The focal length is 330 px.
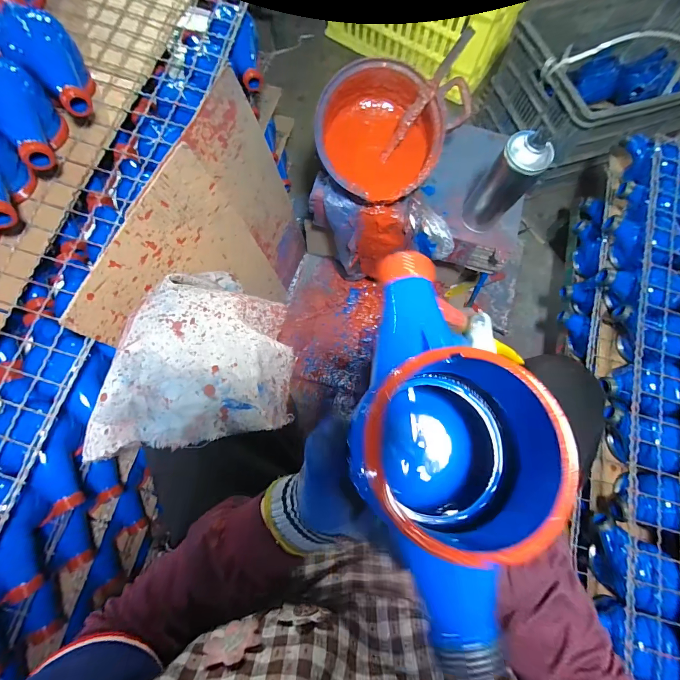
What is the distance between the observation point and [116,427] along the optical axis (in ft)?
1.181

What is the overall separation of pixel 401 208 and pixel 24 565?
732 mm

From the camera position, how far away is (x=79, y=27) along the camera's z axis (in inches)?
20.51

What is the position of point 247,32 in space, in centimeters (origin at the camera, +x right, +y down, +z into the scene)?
(-15.9, -53.1, 56.9)

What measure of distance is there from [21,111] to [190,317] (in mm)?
333

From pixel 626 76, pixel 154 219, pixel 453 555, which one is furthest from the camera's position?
pixel 626 76

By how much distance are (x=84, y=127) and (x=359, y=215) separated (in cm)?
42.8

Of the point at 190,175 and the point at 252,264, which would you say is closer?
the point at 190,175

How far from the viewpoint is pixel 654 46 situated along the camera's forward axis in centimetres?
86.3

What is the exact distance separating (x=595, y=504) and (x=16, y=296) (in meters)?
0.910

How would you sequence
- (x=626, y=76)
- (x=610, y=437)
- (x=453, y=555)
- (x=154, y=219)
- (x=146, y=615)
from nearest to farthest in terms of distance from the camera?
(x=453, y=555) < (x=146, y=615) < (x=154, y=219) < (x=610, y=437) < (x=626, y=76)

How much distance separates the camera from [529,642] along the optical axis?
26.5 cm

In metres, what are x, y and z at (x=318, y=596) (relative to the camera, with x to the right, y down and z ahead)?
(-0.020, 0.240, 0.309)

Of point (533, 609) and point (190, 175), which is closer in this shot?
point (533, 609)

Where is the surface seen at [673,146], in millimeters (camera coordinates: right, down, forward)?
(596, -346, 589)

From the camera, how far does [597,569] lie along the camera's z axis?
1.694ft

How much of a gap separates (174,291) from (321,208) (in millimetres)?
335

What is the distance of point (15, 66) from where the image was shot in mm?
416

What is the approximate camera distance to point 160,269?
1.478 feet

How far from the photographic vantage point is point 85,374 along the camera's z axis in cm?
43.3

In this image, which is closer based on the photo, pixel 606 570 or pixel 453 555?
pixel 453 555

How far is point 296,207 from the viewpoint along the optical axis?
2.983 feet

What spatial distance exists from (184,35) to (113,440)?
641 millimetres
